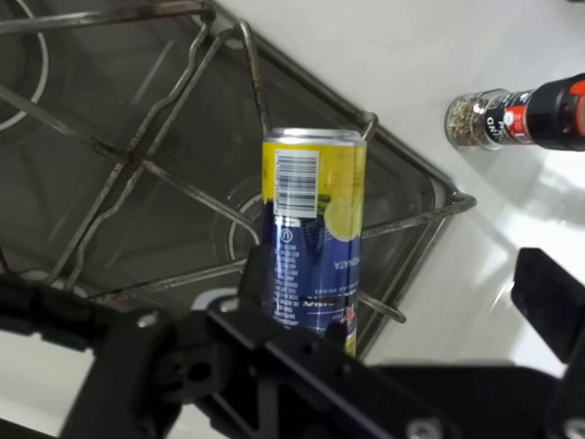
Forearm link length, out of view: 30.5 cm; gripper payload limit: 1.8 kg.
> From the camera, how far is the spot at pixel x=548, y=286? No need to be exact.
13 centimeters
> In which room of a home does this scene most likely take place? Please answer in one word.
Kitchen
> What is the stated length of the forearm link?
The stated length of the forearm link is 30.5 cm.
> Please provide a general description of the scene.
A yellow and blue beverage can with a visible barcode is positioned over a gas stove with metal grates. A small clear container with a black cap, which appears to hold a seasoning, lies on the white surface to the right. Dark parts of a gripper occupy the lower portion and right edge of the view.
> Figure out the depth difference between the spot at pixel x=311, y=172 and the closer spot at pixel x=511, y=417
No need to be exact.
14 centimeters
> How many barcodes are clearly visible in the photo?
There is one barcode clearly visible.
